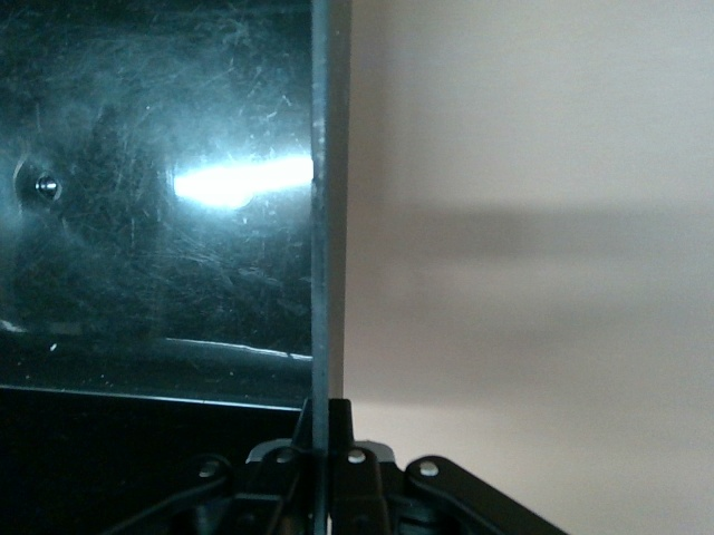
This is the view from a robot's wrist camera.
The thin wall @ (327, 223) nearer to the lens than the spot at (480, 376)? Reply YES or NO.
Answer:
YES
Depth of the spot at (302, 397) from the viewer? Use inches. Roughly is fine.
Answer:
9 in
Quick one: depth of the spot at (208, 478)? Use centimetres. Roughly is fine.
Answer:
11 cm
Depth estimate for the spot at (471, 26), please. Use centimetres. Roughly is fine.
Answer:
22 cm
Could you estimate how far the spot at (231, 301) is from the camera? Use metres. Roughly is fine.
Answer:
0.22 m
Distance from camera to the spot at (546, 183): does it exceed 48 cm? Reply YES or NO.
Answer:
NO
